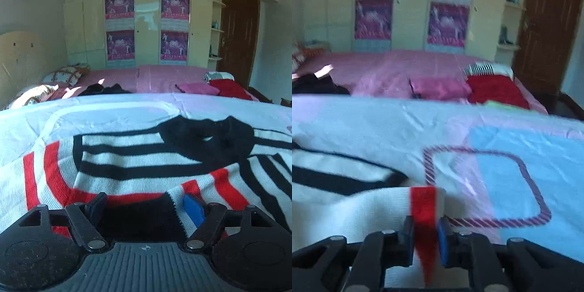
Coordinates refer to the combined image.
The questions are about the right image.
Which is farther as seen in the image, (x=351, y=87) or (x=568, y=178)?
(x=351, y=87)

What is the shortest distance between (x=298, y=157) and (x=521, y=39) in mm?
2980

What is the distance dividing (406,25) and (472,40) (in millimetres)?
665

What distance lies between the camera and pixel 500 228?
6.77 inches

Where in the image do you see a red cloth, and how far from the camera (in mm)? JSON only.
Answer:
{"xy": [497, 92], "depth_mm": 1041}

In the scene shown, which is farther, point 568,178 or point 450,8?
point 450,8

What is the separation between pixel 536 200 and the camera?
201mm

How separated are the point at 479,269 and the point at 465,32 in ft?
7.993

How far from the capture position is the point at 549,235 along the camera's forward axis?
0.553ft

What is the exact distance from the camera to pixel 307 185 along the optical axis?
0.180m

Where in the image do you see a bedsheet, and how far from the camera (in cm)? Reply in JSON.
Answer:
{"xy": [576, 174], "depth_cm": 24.0}

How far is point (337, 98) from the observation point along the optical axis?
33.6cm

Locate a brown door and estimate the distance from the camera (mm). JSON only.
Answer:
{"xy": [551, 22], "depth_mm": 2456}

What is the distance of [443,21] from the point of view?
2108 mm

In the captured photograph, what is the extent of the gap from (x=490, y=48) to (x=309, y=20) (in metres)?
1.920

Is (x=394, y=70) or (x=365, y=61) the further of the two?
(x=365, y=61)

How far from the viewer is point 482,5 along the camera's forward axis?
2.018 m

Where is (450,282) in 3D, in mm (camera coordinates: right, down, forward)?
(8, 82, 126)

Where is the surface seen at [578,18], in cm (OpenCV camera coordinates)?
(185.5, -173.3, 238.7)

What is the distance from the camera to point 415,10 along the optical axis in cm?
203.8
